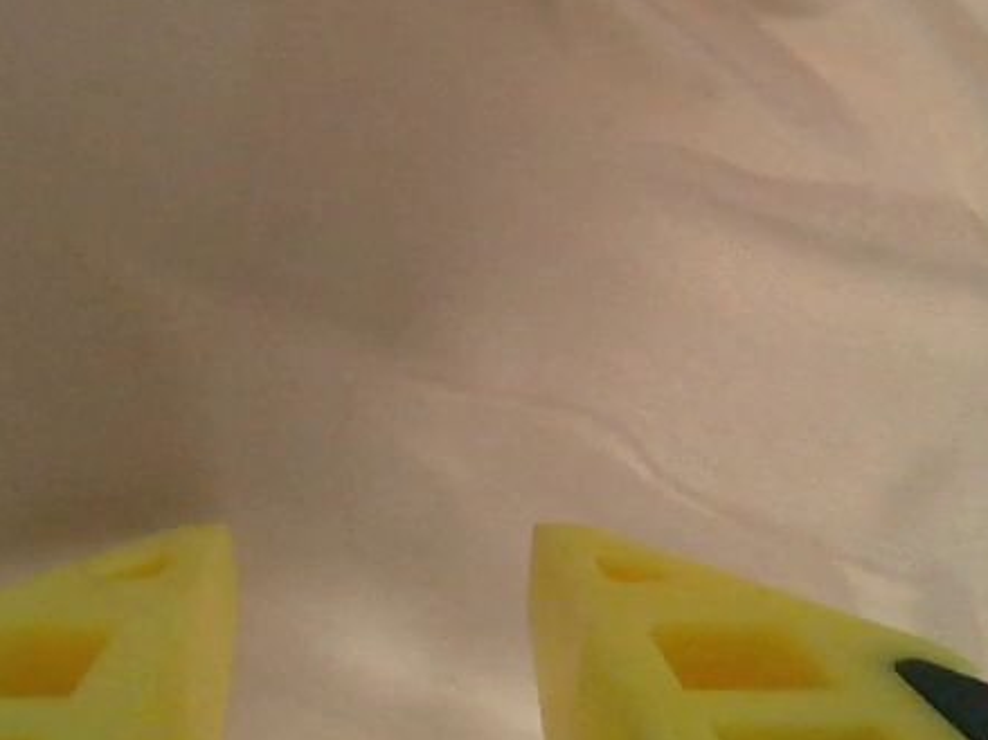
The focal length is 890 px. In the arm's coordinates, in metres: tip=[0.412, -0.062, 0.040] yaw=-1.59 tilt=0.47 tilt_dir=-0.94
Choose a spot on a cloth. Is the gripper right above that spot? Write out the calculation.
Cloth: at (194, 115)
Where the gripper would land: (318, 490)
Offset right in the picture ~ -0.014 m
Offset up in the picture ~ 0.048 m
Picture right, in the arm's axes = (cos(yaw), sin(yaw)) = (cos(-1.59), sin(-1.59)) = (-0.019, -1.000)
Picture up, in the arm's axes = (-sin(yaw), cos(yaw)) = (1.000, -0.019)
Move = offset right * picture right + offset up * picture up = -0.014 * (-0.019, -1.000) + 0.048 * (1.000, -0.019) = (0.048, 0.013) m
New position = tip + move = (0.412, -0.062) + (0.048, 0.013) = (0.460, -0.049) m
Length of the move = sqrt(0.048**2 + 0.013**2) = 0.050 m
Lined up (within 0.02 m)? 0.050 >= 0.02, so no
